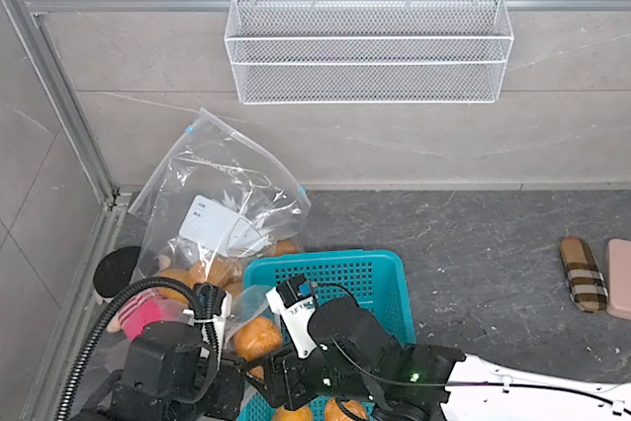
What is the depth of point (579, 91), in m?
1.092
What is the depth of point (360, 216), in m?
1.190
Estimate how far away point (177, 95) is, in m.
1.091
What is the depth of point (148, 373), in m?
0.518
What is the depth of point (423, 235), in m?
1.163
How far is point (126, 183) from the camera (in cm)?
124.3
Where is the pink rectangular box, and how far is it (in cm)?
(628, 298), 103.1 cm
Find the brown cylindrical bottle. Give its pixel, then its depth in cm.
(587, 283), 104.8 cm
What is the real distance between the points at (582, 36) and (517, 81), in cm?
12.8
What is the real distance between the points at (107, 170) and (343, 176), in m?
0.493
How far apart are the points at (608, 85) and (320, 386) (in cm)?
79.7
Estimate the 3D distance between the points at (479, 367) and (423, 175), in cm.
72.8
